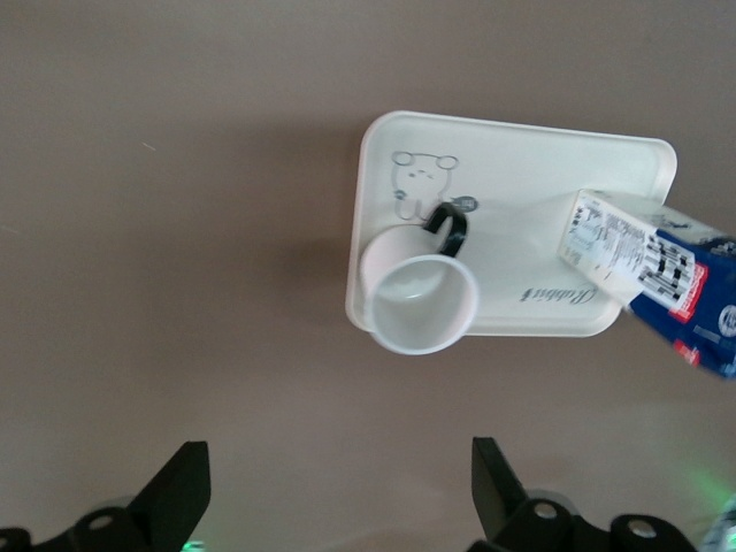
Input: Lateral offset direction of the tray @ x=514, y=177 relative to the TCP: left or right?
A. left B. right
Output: B.
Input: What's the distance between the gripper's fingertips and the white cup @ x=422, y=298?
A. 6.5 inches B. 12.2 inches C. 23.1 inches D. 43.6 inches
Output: B.
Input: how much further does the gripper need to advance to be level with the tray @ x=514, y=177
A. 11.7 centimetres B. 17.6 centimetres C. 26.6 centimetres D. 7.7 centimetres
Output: C.
